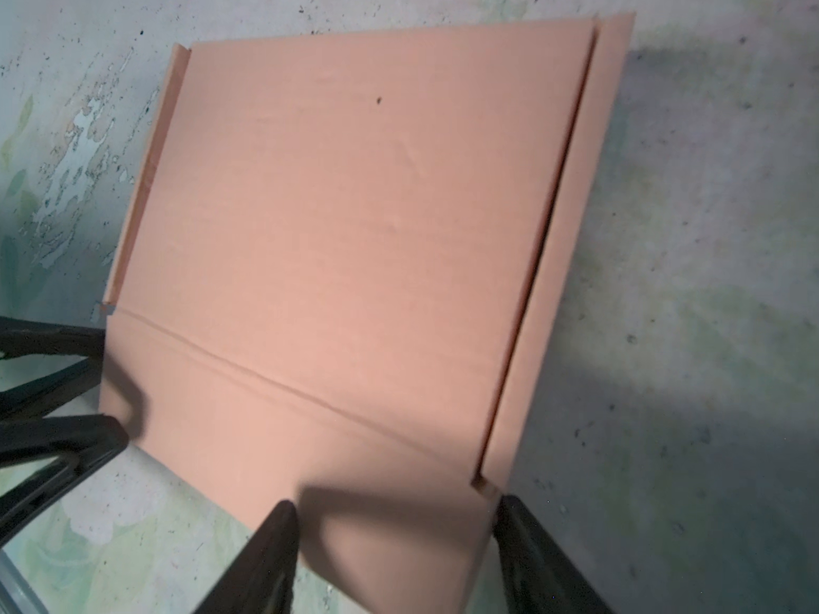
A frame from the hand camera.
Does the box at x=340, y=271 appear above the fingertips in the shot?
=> Yes.
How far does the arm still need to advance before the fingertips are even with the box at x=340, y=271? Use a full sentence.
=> Counting only the direction the gripper points, the box is ahead of the jaw tips by 3.1 cm.
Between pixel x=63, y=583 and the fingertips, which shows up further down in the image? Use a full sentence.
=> In the image, pixel x=63, y=583 appears further down.
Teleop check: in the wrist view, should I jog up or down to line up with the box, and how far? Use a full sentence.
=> In gripper coordinates, the vertical delta from the gripper's pointing axis to the box is 5.2 cm up.
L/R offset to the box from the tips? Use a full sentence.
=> Lining my fingers up with the box takes a sideways move of 1.3 cm to the left.
